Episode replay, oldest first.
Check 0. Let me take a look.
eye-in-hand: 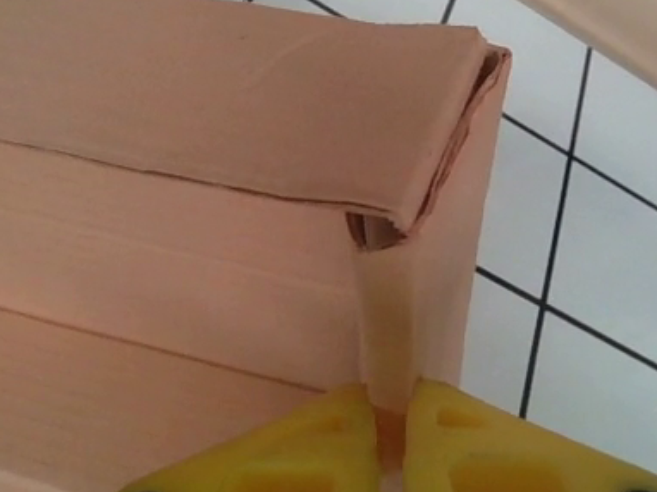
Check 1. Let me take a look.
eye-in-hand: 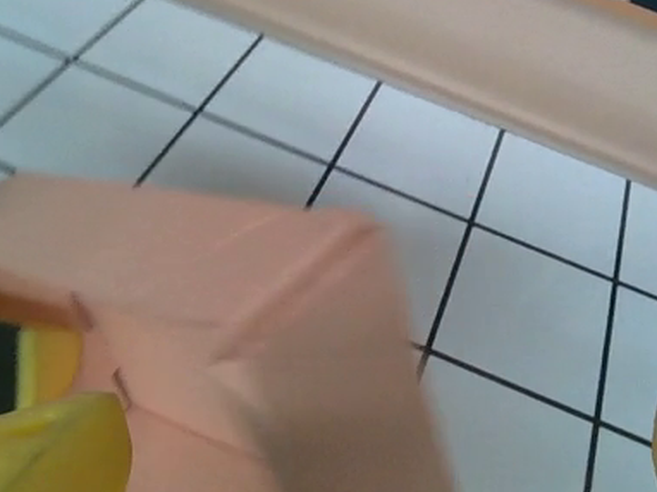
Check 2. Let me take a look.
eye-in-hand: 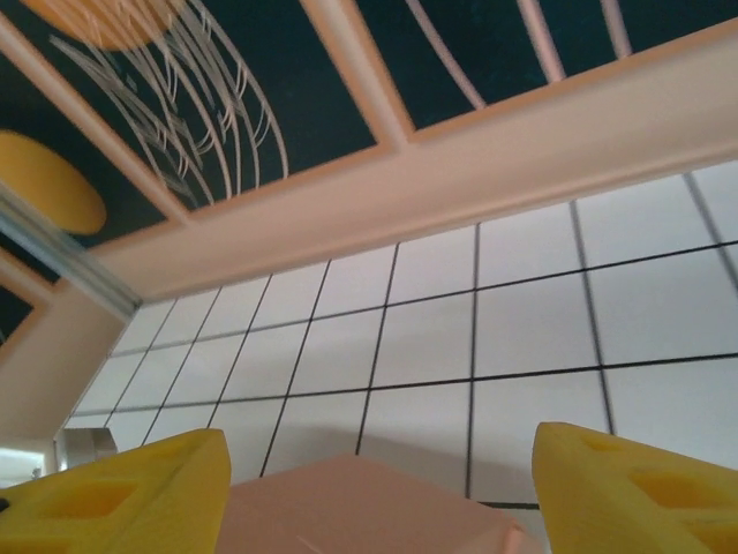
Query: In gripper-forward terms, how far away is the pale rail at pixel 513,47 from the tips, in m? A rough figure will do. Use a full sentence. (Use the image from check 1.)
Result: The fingertips would draw even with the pale rail at pixel 513,47 after a forward move of 0.42 meters.
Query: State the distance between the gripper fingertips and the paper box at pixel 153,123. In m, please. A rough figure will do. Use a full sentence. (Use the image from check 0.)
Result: The paper box at pixel 153,123 is located 0.05 meters from the end effector's fingertips.
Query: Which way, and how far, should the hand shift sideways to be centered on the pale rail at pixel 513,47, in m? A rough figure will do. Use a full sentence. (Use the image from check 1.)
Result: The sideways correction needed to align the end effector with the pale rail at pixel 513,47 is 0.10 meters right.
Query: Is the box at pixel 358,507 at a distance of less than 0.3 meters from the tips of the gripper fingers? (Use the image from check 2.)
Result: Yes
